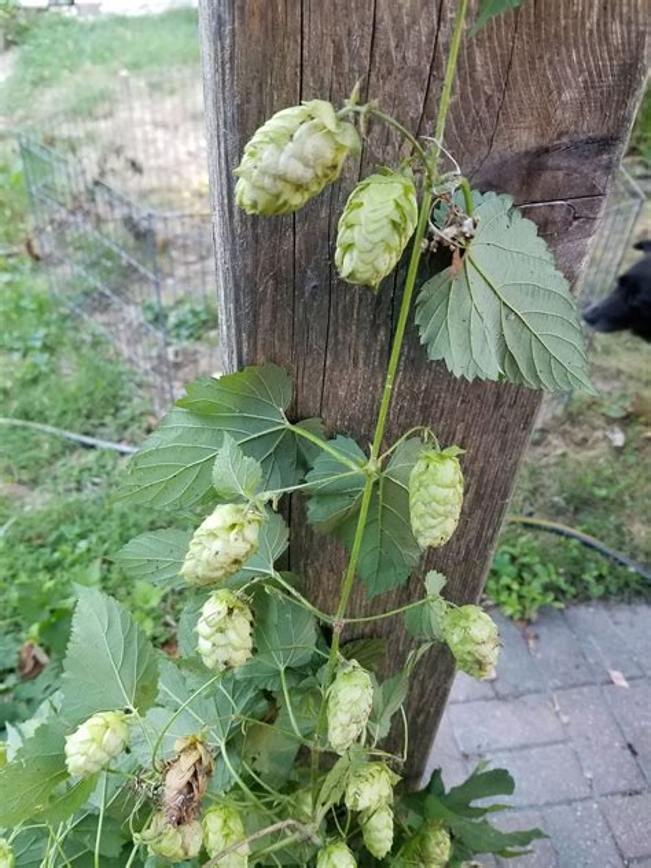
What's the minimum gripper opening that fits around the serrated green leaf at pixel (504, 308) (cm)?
5.9
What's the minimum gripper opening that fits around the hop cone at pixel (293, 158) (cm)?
2.8
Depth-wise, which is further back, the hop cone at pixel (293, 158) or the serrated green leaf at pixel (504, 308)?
serrated green leaf
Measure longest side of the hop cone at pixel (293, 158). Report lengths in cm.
4.2
